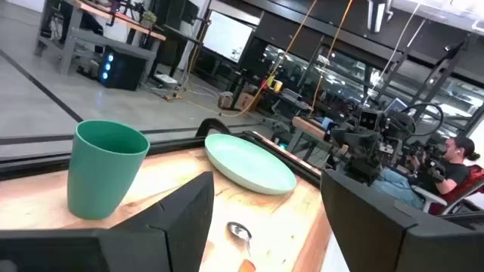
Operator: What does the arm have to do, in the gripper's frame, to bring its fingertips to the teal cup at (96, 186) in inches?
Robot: left: 6.8 inches; down: 3.4 inches; forward: 5.4 inches
